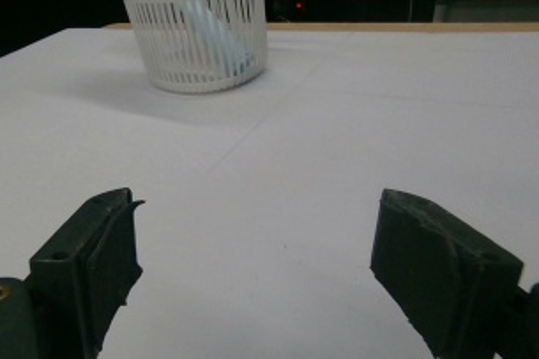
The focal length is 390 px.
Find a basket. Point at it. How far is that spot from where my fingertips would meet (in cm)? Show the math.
Where the fingertips would meet: at (254, 227), depth ~ 11.2 cm
Basket: at (200, 30), depth ~ 31.1 cm
Ahead = object depth - fingertip depth = 31.1 - 11.2 = 19.9 cm
Right of the fingertips ~ -2.8 cm
Down from the fingertips ~ -14.8 cm
Straight-line distance = sqrt(ahead**2 + right**2 + down**2) = sqrt(19.9**2 + (-2.8)**2 + (-14.8)**2) = 25.0 cm
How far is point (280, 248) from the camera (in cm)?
19.2
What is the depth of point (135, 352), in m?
0.160
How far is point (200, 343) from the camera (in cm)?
15.9
